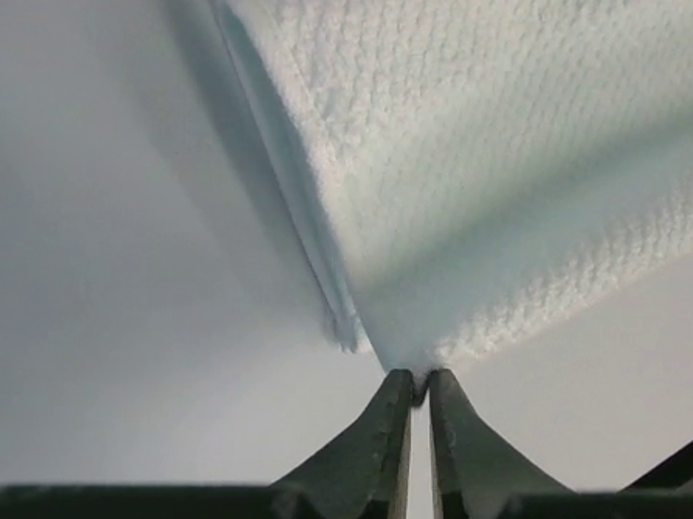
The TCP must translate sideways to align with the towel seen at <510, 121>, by 27 millimetres right.
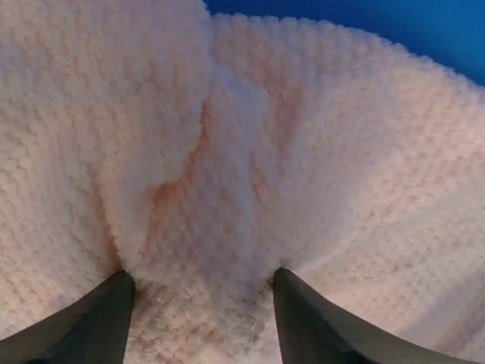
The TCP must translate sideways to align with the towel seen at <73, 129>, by 35 millimetres left.
